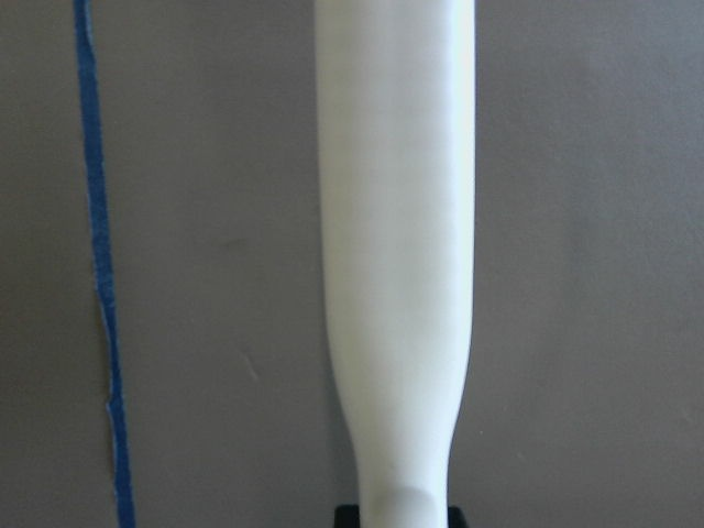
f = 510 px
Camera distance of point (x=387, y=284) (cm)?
roughly 11.0 centimetres
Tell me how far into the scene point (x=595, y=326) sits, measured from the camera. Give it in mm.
roughly 271 millimetres
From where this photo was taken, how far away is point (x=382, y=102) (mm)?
roughly 109 millimetres
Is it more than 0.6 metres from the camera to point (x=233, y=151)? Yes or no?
no
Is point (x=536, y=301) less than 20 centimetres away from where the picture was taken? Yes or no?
no
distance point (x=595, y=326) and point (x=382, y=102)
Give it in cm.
roughly 21.5 centimetres
